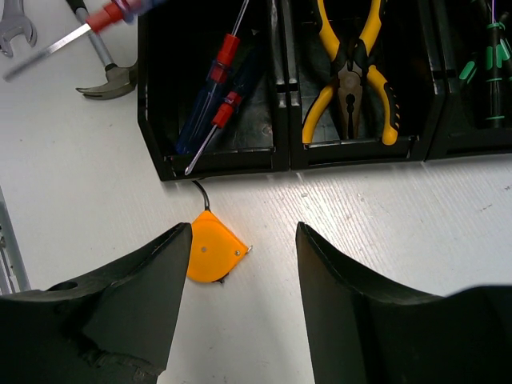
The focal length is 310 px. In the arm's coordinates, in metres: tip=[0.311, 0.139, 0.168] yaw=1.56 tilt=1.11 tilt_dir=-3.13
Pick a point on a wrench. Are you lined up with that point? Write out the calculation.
Wrench: at (14, 24)
Going straight down, the gripper lands at: (257, 250)
Error right in the image ~ -0.285 m
Error up in the image ~ 0.260 m
Image right, in the arm's axes = (cos(yaw), sin(yaw)) = (cos(1.56), sin(1.56)) = (0.011, 1.000)
Image up, in the arm's axes = (-sin(yaw), cos(yaw)) = (-1.000, 0.011)
Move = error right * image right + error up * image up = -0.285 * (0.011, 1.000) + 0.260 * (-1.000, 0.011) = (-0.263, -0.282) m
Target = tip + move = (0.311, 0.139) + (-0.263, -0.282) = (0.048, -0.143) m
Distance to move = sqrt((-0.263)**2 + (-0.282)**2) = 0.386 m
Lined up (within 0.02 m)? 0.386 >= 0.02, so no
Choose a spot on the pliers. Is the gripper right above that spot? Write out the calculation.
Pliers: at (350, 70)
Going straight down, the gripper lands at: (257, 250)
Error right in the image ~ 0.086 m
Error up in the image ~ 0.157 m
Image right, in the arm's axes = (cos(yaw), sin(yaw)) = (cos(1.56), sin(1.56)) = (0.011, 1.000)
Image up, in the arm's axes = (-sin(yaw), cos(yaw)) = (-1.000, 0.011)
Move = error right * image right + error up * image up = 0.086 * (0.011, 1.000) + 0.157 * (-1.000, 0.011) = (-0.156, 0.088) m
Target = tip + move = (0.311, 0.139) + (-0.156, 0.088) = (0.155, 0.227) m
Distance to move = sqrt((-0.156)**2 + 0.088**2) = 0.179 m
Lined up (within 0.02 m)? 0.179 >= 0.02, so no
